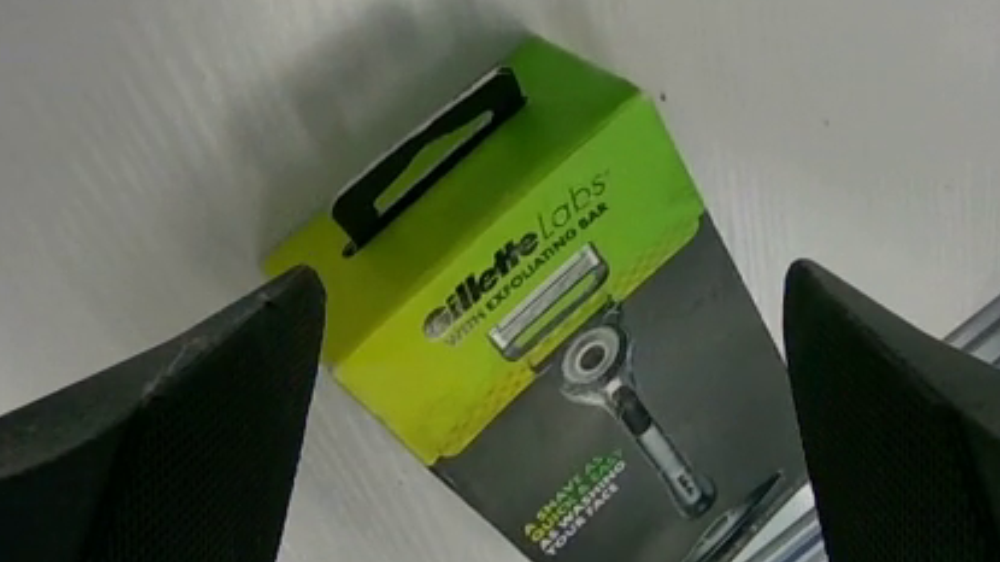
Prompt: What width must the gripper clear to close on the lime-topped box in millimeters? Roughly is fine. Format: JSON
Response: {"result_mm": 95}

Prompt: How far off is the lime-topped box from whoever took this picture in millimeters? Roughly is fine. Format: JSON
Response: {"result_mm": 234}

